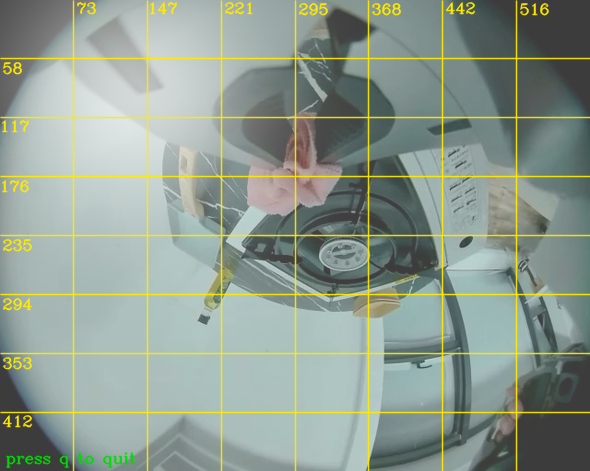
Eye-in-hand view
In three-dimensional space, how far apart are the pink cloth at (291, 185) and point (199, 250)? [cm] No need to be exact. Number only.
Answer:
45
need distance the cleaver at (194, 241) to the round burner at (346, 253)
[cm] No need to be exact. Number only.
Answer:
45
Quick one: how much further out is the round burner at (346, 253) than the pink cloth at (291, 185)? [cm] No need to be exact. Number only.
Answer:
9
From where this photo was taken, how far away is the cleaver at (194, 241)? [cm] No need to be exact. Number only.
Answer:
39
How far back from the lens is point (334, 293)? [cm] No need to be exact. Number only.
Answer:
26
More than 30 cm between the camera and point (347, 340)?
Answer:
Yes
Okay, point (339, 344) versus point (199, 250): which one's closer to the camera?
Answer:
point (199, 250)
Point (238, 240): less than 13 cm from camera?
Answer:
No
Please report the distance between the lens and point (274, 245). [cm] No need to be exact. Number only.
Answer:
20
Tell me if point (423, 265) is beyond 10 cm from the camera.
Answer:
Yes
